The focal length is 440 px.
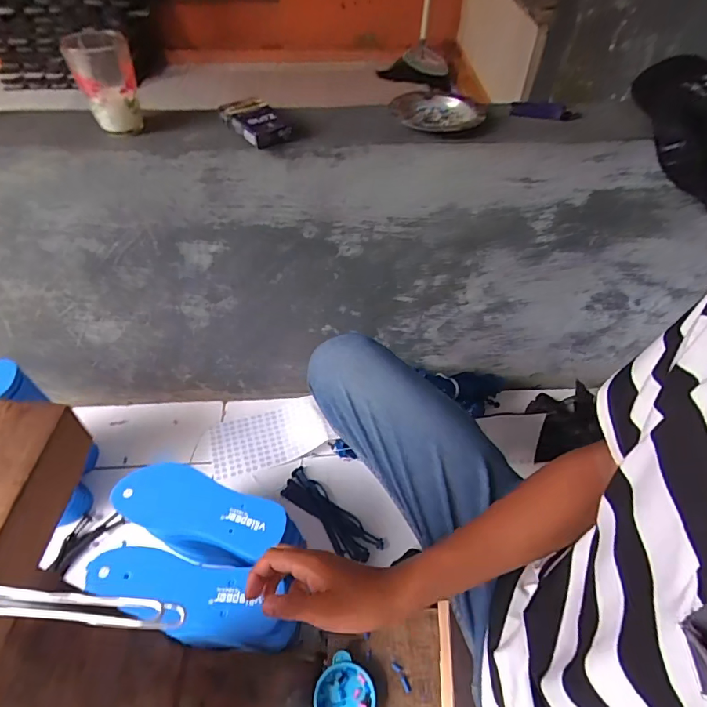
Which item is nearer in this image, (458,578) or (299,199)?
(458,578)

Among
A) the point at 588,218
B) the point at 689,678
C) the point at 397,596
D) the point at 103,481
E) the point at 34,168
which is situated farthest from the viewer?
the point at 103,481

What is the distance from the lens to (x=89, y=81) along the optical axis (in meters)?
0.491

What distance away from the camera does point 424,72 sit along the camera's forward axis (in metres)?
1.818

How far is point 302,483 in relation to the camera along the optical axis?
2.601ft

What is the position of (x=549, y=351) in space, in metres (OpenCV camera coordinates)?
(0.366, -0.004, 0.823)

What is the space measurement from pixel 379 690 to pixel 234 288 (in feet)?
1.890

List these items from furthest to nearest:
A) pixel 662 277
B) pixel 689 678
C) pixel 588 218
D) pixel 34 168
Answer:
1. pixel 662 277
2. pixel 588 218
3. pixel 34 168
4. pixel 689 678

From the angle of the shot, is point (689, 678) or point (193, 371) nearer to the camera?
point (689, 678)

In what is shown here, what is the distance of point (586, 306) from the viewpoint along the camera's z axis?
743 millimetres

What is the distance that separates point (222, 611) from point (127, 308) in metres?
0.474

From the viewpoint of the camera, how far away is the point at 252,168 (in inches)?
21.16

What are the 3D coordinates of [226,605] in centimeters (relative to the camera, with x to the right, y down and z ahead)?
(-14.9, 29.6, 51.9)

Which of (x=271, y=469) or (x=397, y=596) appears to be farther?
(x=271, y=469)

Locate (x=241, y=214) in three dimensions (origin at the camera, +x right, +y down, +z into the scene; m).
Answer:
(-0.151, -0.186, 0.591)

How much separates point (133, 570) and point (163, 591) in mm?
49

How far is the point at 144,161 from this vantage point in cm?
53.1

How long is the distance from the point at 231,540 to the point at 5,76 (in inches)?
80.36

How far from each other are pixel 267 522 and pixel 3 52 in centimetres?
200.9

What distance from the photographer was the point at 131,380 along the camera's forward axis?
0.841 meters

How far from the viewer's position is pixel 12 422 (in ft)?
0.789

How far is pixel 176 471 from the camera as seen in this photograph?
2.045 feet

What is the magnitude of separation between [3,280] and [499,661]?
2.620ft
